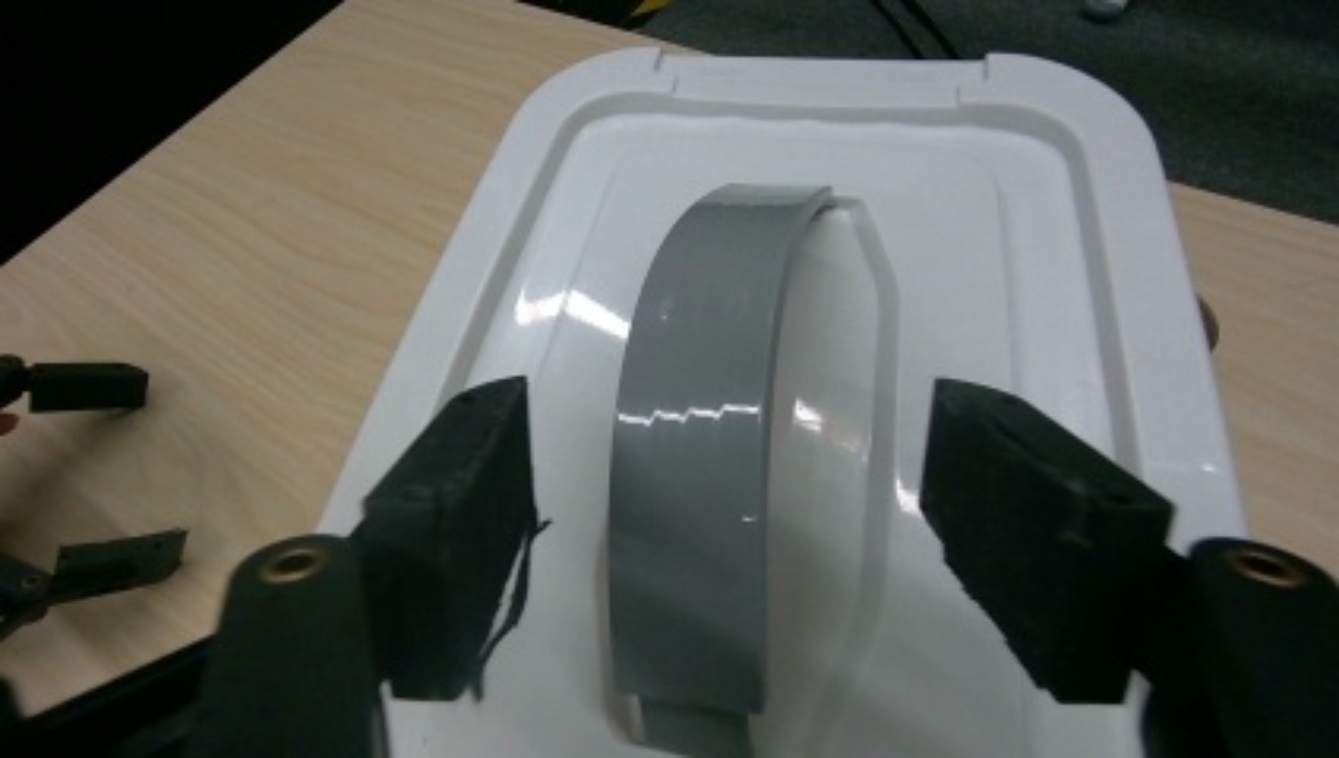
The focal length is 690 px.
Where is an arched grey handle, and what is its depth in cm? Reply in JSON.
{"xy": [712, 396], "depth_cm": 10.8}
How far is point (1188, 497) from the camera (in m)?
0.117
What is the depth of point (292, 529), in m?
0.284
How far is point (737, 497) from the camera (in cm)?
10.3
